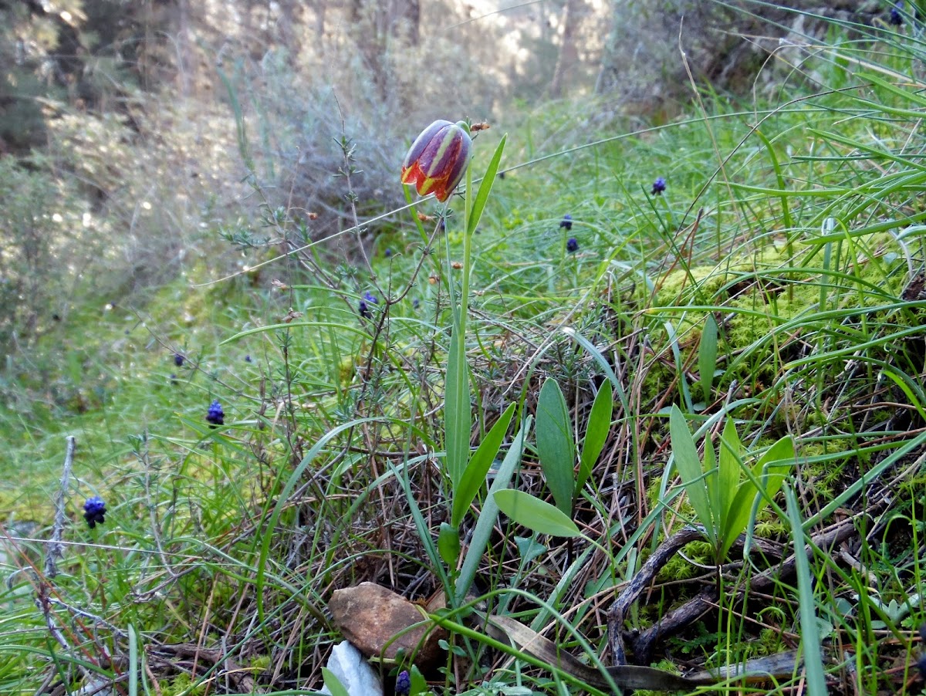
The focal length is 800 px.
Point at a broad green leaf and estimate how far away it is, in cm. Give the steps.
Pixel: (457, 409)
Endpoints: (454, 488), (457, 322)
Size in the image = sqrt((457 - 454)^2 + (488 - 322)^2) = 166 px
True size: about 6.2 cm
Depth = focal length * true size / size in the image = 800 * 6.2 / 166 = 29.9 cm
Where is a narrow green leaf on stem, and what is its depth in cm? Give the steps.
Pixel: (489, 514)
Endpoints: (457, 601), (528, 416)
Size in the image = sqrt((528 - 457)^2 + (601 - 416)^2) = 198 px
True size: about 7.1 cm
Depth = focal length * true size / size in the image = 800 * 7.1 / 198 = 28.7 cm
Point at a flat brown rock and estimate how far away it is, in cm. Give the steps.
Pixel: (385, 624)
Endpoints: (332, 598), (444, 653)
Size in the image = sqrt((444 - 332)^2 + (653 - 598)^2) = 125 px
True size: about 4.6 cm
Depth = focal length * true size / size in the image = 800 * 4.6 / 125 = 29.4 cm
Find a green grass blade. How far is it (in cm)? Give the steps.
Pixel: (283, 504)
Endpoints: (258, 616), (352, 420)
Size in the image = sqrt((352 - 258)^2 + (616 - 420)^2) = 217 px
True size: about 7.6 cm
Depth = focal length * true size / size in the image = 800 * 7.6 / 217 = 28.0 cm
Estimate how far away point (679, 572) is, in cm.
28.6
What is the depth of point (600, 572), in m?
0.300
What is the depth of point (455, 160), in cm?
30.9
